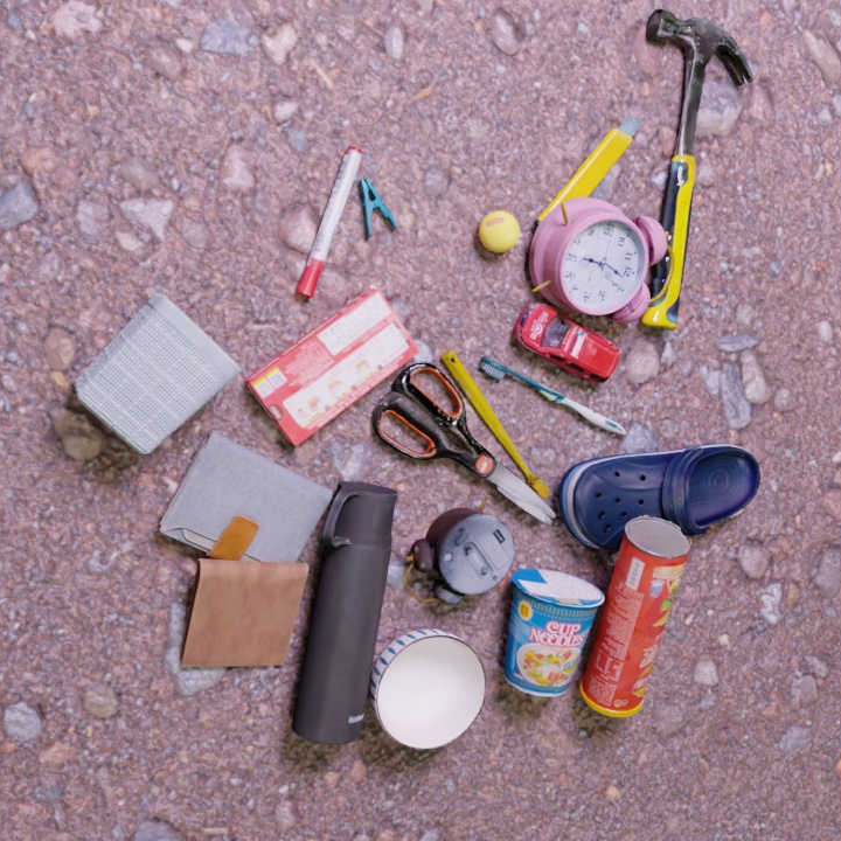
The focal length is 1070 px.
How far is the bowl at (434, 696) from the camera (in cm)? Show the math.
Edges: (427, 628), (427, 749)
Physical span across the line of sight ≈ 12.1 cm
Apparent span = 749 - 628 = 121 px
Distance from the camera = focal length * physical span / apparent span = 1070 * 12.1 / 121 = 107.0 cm
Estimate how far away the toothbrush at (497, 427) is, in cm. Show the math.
Edges: (445, 352), (545, 498)
Physical span across the line of sight ≈ 18.1 cm
Apparent span = sqrt((545 - 445)^2 + (498 - 352)^2) = 177 px
Distance from the camera = focal length * physical span / apparent span = 1070 * 18.1 / 177 = 109.4 cm
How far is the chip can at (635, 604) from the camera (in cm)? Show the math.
Edges: (662, 518), (605, 715)
Physical span across the line of sight ≈ 21.5 cm
Apparent span = sqrt((662 - 605)^2 + (715 - 518)^2) = 205 px
Distance from the camera = focal length * physical span / apparent span = 1070 * 21.5 / 205 = 112.2 cm
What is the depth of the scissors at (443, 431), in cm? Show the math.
Edges: (379, 401), (554, 518)
Physical span across the line of sight ≈ 21.3 cm
Apparent span = sqrt((554 - 379)^2 + (518 - 401)^2) = 211 px
Distance from the camera = focal length * physical span / apparent span = 1070 * 21.3 / 211 = 108.0 cm
